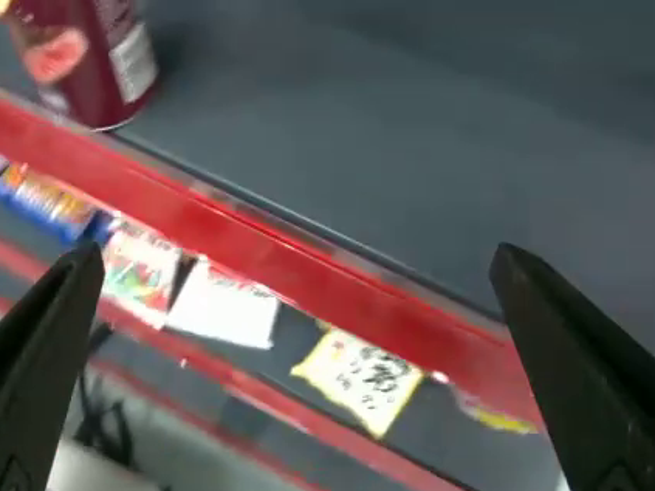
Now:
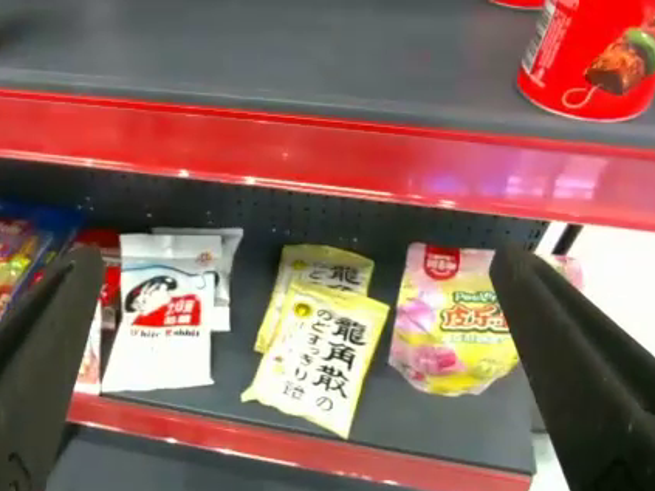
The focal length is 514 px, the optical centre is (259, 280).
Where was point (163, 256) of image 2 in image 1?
hidden
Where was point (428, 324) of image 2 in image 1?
hidden
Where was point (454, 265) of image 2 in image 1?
hidden
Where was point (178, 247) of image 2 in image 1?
hidden
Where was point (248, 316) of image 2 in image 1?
hidden
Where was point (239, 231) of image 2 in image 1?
hidden
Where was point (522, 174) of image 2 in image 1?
hidden
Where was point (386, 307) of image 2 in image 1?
hidden
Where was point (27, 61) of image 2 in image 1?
[148, 111]
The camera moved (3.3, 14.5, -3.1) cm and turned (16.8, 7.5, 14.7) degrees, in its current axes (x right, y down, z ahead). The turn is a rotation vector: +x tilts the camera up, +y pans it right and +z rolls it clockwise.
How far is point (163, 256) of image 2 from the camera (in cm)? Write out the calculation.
Match in image 1: hidden, so can't triangulate
Depth by eye ≈ 69.2 cm
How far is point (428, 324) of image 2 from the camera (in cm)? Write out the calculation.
Match in image 1: hidden, so can't triangulate
Depth by eye ≈ 54.3 cm
